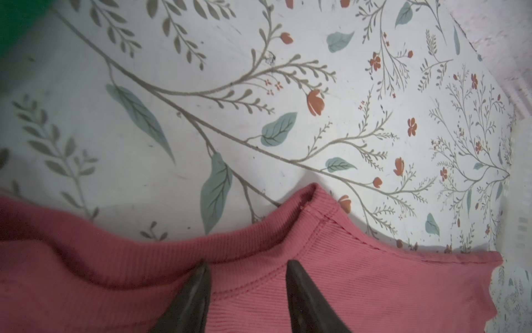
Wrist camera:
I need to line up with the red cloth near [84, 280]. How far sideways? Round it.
left 7 centimetres
